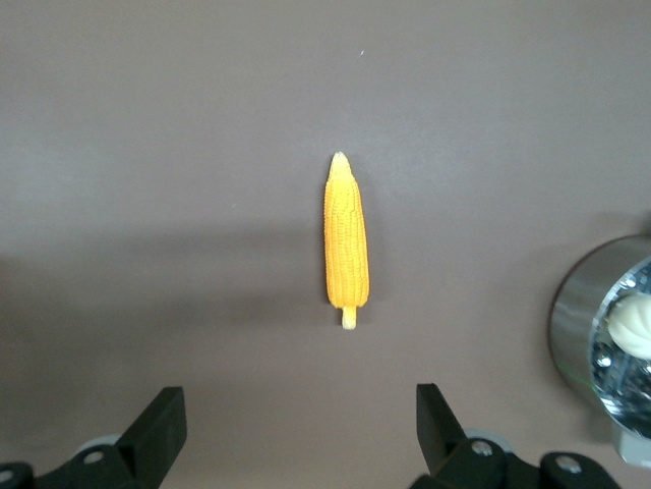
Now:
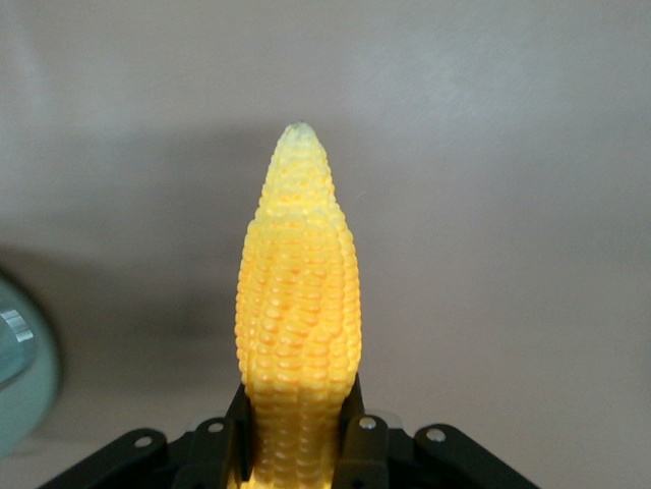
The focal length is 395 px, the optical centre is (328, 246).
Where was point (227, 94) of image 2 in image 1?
[130, 128]
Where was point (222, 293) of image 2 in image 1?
[121, 289]
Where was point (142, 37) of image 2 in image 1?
[68, 86]
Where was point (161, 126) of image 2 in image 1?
[78, 151]
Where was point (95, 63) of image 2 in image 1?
[30, 104]
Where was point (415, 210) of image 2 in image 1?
[275, 218]
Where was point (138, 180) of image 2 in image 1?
[57, 193]
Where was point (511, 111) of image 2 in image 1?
[341, 143]
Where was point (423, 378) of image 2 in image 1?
[294, 366]
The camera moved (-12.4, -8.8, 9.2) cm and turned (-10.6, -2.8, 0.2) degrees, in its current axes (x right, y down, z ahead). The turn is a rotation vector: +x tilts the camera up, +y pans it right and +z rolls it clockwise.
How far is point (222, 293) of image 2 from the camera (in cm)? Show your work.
In image 1: (121, 289)
Lens distortion: small
Without the rotation = (121, 289) rotated by (10.6, 2.8, -0.2) degrees = (146, 216)
Parallax in y = 216 - 293 = -77 px
Pixels from centre = 216 - 246 = -30 px
Depth = (focal length * move down - pixels from centre * move ahead) / parallax = (395 * (-8.8) - (-30) * 9.2) / (-77) = (-3476 - (-276)) / (-77) = -3200 / (-77) = 41.6 cm
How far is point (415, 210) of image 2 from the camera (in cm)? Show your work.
In image 1: (275, 218)
Lens distortion: small
Without the rotation = (275, 218) rotated by (10.6, 2.8, -0.2) degrees = (293, 143)
Parallax in x = 293 - 415 = -122 px
Pixels from centre = 293 - 328 = -35 px
Depth = (focal length * move right - pixels from centre * move ahead) / parallax = (395 * (-12.4) - (-35) * 9.2) / (-122) = (-4898 - (-322)) / (-122) = -4576 / (-122) = 37.5 cm
